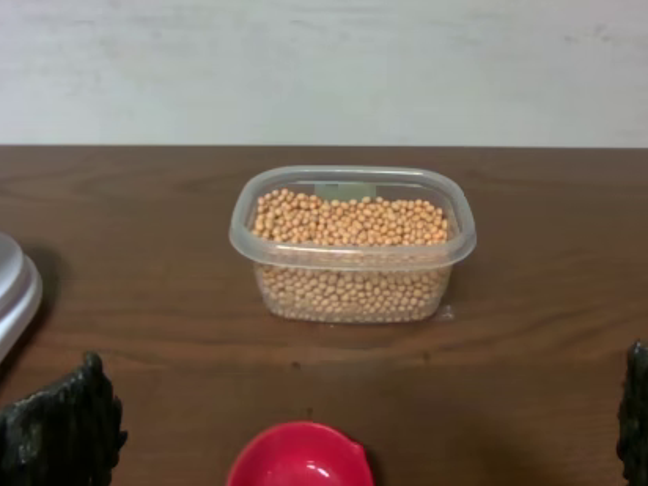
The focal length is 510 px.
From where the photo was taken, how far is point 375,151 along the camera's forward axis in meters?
0.60

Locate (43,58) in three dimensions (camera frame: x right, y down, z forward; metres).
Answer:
(-0.300, -0.198, 0.558)

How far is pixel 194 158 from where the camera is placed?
585mm

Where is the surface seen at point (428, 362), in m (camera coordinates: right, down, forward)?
(0.067, 0.076, 0.322)

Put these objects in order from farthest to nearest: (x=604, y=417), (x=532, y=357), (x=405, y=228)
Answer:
1. (x=405, y=228)
2. (x=532, y=357)
3. (x=604, y=417)

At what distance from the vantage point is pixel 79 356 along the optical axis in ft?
1.10

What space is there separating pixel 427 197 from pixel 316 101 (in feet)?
0.84

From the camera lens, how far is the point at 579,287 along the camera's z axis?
384mm

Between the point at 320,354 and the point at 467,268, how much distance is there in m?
0.15

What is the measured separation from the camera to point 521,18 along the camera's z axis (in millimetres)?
532

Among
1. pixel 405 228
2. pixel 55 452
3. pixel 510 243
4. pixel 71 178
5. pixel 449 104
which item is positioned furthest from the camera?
pixel 449 104

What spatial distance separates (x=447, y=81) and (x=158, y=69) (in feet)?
1.06

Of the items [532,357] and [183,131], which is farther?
[183,131]

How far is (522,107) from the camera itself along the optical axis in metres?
0.59

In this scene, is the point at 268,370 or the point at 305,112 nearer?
the point at 268,370

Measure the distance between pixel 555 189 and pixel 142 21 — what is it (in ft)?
1.53

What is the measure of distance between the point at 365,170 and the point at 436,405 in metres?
0.18

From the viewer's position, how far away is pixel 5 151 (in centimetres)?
60.8

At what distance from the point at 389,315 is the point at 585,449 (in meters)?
0.14

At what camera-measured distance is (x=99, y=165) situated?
0.57m

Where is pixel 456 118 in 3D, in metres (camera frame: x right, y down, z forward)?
(0.159, -0.148, 0.595)

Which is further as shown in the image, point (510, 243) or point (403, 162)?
point (403, 162)

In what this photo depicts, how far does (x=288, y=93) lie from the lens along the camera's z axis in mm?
579
